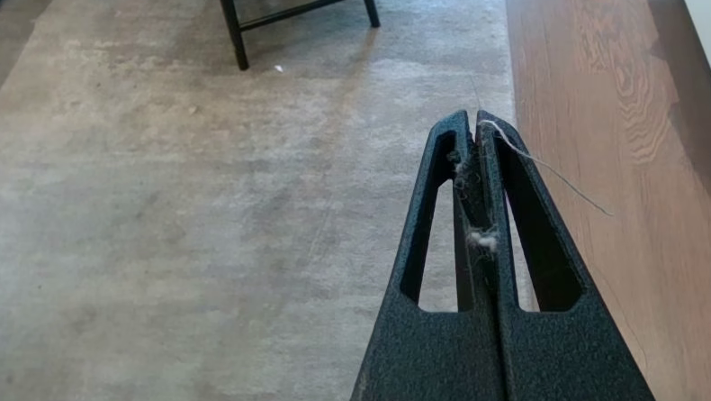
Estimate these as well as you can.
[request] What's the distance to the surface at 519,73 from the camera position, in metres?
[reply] 1.526 metres
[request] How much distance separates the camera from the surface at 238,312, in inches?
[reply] 49.4 inches
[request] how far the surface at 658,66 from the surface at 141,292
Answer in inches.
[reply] 55.8 inches
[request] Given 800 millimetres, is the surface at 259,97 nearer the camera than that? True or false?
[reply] False
